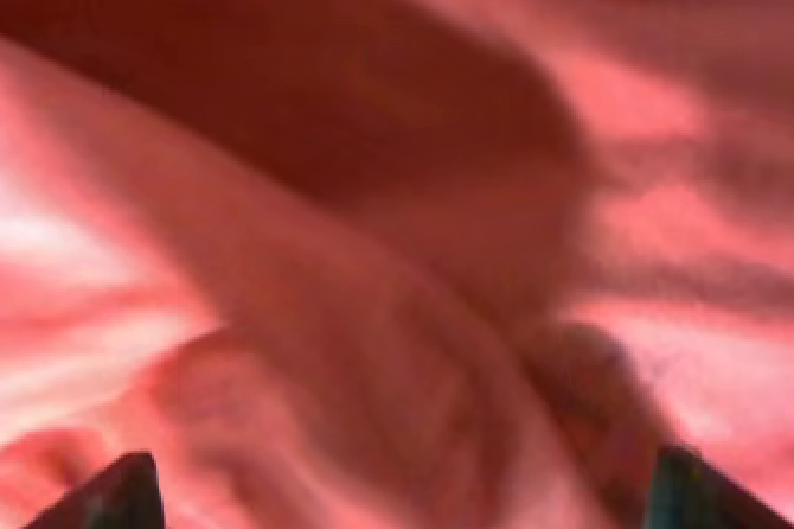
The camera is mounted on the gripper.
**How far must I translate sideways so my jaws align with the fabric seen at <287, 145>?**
left 2 cm

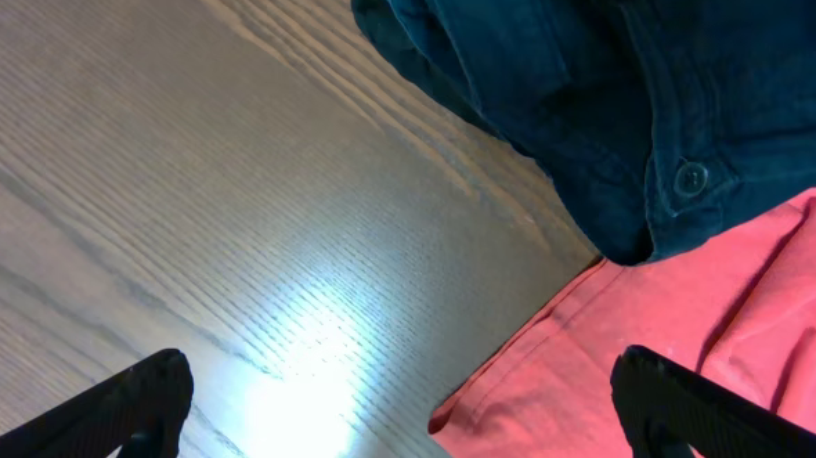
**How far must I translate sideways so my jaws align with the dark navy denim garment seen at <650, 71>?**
right 10 cm

